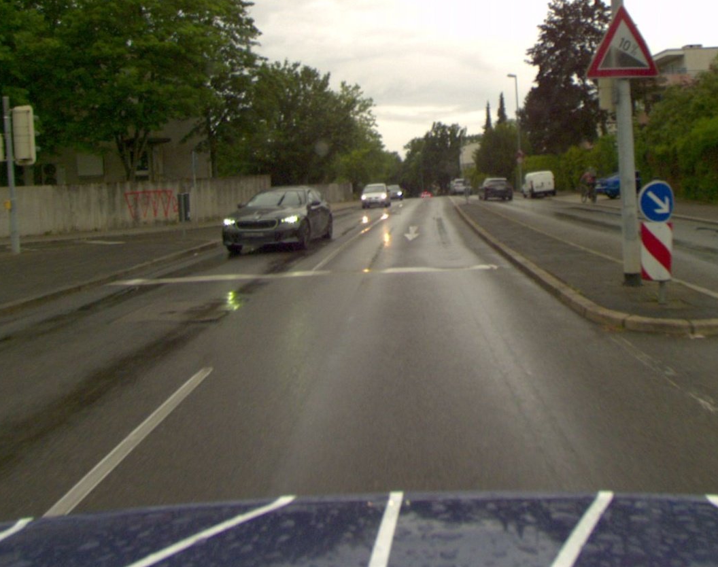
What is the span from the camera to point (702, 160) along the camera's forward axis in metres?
21.4

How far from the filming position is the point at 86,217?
80.7ft

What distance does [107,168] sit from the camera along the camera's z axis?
3309 centimetres

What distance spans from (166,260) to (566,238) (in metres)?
9.47

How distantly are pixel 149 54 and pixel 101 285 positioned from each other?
20648 mm

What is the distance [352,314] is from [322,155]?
52.4 m

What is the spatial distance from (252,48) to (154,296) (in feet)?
78.6

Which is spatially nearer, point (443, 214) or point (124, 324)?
point (124, 324)

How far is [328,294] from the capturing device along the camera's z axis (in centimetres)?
930

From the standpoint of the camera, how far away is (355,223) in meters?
25.0

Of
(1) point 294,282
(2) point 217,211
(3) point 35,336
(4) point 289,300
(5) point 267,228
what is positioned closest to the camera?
(3) point 35,336

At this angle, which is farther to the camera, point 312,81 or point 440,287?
point 312,81

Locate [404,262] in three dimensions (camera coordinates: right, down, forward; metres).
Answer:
(0.94, -0.46, 12.10)

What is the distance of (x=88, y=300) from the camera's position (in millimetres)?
9936

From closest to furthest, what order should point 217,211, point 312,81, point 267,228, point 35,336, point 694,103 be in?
point 35,336
point 267,228
point 694,103
point 217,211
point 312,81

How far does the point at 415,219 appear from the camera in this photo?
81.2 ft

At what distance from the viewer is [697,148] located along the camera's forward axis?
21451 millimetres

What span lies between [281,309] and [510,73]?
4824 cm

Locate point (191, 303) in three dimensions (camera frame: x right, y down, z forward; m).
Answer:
(-2.36, 0.23, 9.22)

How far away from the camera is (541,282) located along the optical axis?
8604 millimetres

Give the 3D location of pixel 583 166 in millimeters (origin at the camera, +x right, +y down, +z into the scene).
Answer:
(15094, -7788, 39604)

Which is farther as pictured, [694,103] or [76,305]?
[694,103]

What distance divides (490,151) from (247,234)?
58025 mm
